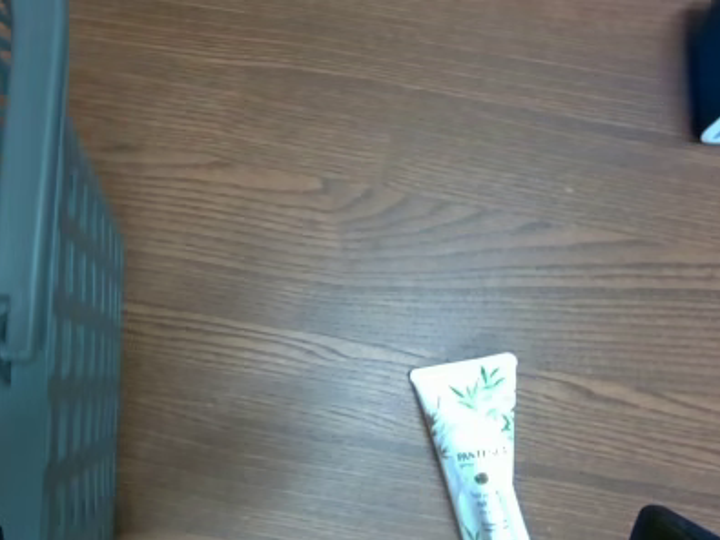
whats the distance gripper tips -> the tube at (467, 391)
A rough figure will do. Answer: about 0.36 m
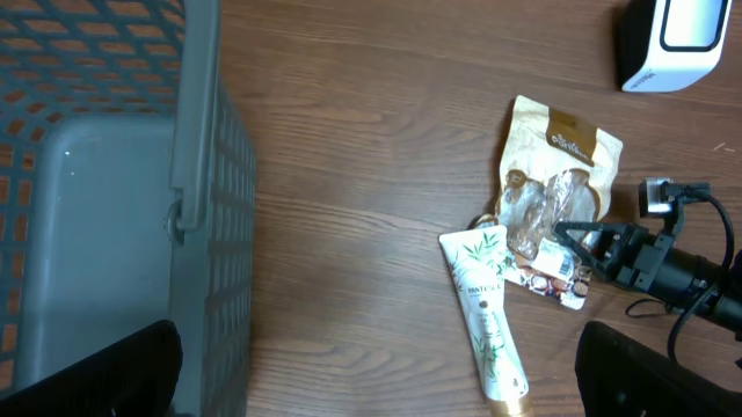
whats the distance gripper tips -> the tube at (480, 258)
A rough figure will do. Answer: about 0.36 m
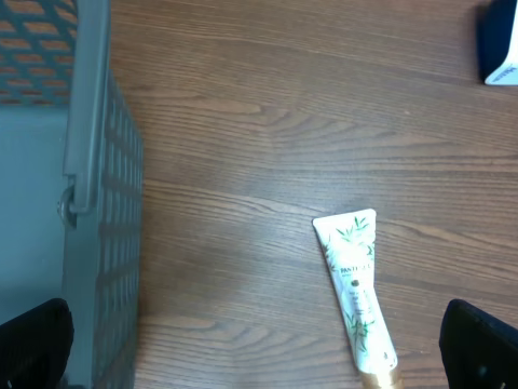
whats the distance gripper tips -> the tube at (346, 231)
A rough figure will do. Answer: about 0.36 m
